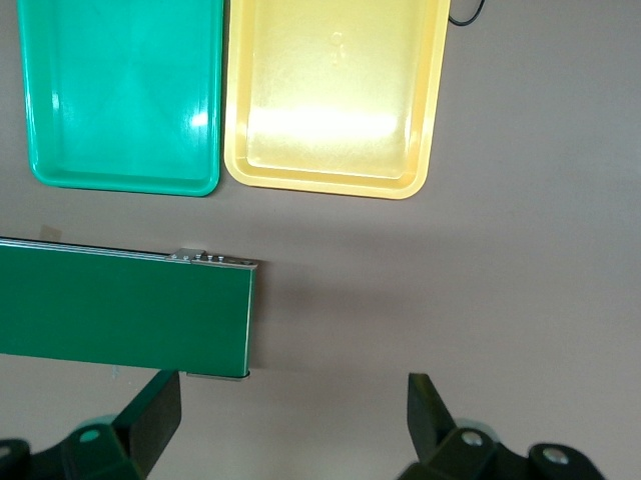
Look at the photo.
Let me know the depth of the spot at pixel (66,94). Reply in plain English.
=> The depth is 515 millimeters.
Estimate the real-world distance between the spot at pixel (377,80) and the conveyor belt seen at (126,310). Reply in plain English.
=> Approximately 442 millimeters.
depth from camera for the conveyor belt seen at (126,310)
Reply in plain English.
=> Approximately 496 millimeters.
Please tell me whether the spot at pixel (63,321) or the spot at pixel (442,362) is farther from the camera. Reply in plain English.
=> The spot at pixel (442,362), I'd say.
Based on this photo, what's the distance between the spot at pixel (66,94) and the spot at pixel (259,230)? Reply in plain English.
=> I get 315 millimeters.
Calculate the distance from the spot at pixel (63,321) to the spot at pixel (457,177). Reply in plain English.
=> Looks like 556 millimeters.
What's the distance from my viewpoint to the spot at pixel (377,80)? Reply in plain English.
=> The camera is 509 millimeters from the spot at pixel (377,80).
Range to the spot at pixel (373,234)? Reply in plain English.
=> Roughly 547 millimeters from the viewpoint.
